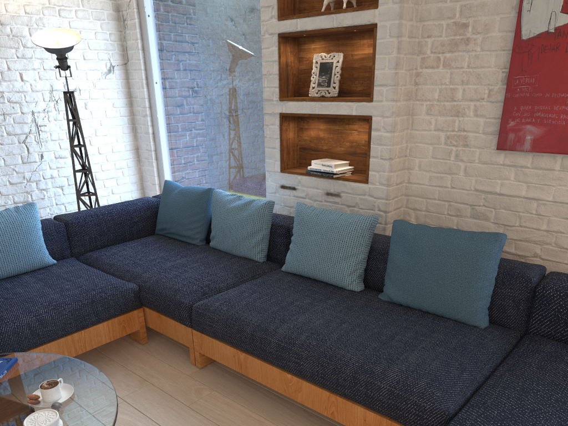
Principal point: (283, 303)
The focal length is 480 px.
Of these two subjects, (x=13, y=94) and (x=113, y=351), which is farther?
(x=13, y=94)

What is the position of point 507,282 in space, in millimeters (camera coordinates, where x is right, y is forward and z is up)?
(1007, 2176, 95)

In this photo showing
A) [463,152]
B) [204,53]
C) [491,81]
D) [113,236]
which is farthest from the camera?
[204,53]

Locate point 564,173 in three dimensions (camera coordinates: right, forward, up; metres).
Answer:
(1.33, 2.29, 0.61)

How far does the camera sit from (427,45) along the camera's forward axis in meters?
2.51

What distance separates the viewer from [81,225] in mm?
3254

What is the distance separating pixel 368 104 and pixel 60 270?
205cm

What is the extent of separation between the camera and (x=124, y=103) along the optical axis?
4.31 meters

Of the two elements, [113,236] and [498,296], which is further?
[113,236]

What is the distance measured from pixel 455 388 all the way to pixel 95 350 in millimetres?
2078

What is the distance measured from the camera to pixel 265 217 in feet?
9.75

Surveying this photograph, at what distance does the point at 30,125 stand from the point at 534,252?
3700 millimetres

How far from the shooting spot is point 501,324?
7.38ft

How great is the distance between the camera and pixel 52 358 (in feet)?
6.56

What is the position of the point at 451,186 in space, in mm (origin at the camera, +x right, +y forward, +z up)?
(924, 2664, 645)

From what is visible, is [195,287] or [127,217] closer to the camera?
[195,287]

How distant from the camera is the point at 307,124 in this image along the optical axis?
125 inches

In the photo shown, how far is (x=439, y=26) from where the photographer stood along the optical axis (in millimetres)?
2444

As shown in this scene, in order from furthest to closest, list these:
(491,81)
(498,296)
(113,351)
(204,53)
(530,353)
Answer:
(204,53) → (113,351) → (491,81) → (498,296) → (530,353)

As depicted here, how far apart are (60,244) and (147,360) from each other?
107cm

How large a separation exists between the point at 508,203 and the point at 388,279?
2.48ft

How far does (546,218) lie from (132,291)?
2.23 meters

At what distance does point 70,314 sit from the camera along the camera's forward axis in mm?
2522
